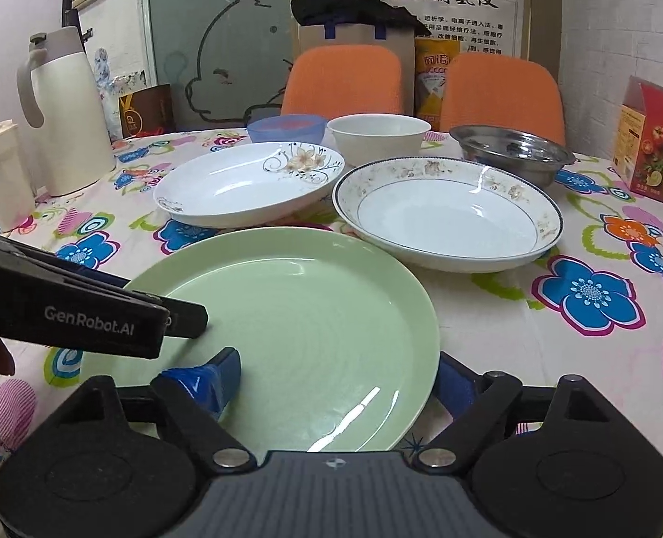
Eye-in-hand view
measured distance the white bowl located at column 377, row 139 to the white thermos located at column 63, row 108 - 429 millimeters
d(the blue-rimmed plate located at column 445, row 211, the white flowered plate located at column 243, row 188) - 197 millimeters
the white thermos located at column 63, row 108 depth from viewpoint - 346 millimeters
